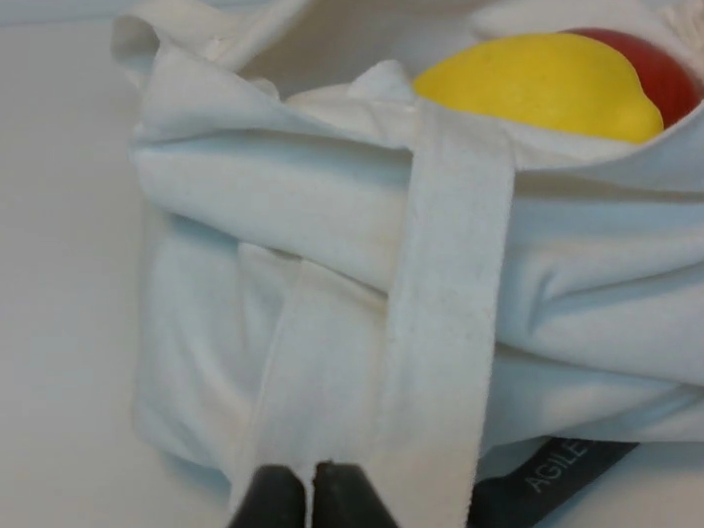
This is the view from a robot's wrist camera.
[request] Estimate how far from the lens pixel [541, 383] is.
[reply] The depth is 24.5 centimeters.
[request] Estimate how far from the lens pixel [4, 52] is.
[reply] The depth is 51.6 centimeters.
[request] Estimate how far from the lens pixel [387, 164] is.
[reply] The depth is 22.7 centimeters.
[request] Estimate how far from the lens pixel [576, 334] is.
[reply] The depth is 23.6 centimeters.
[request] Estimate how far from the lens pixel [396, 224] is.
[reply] The depth is 22.3 centimeters.
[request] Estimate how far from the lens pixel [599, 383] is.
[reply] The depth is 24.8 centimeters.
